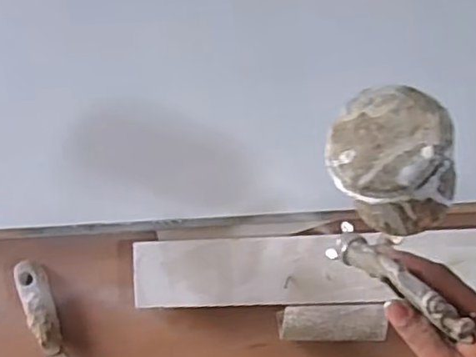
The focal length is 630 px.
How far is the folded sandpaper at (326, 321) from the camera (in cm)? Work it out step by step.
Edges: (277, 323), (387, 323)
Actual size: about 11.1 cm
Size in the image = 387 - 277 = 110 px
Depth = focal length * actual size / size in the image = 630 * 11.1 / 110 = 63.6 cm
